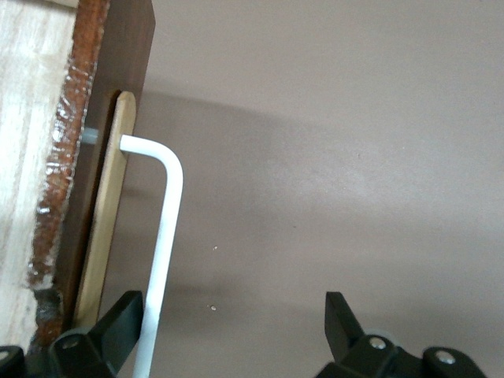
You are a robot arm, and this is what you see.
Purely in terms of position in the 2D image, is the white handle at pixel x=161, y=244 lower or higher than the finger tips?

higher

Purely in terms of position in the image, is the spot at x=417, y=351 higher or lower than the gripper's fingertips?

lower

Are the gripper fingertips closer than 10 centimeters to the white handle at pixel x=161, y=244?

yes

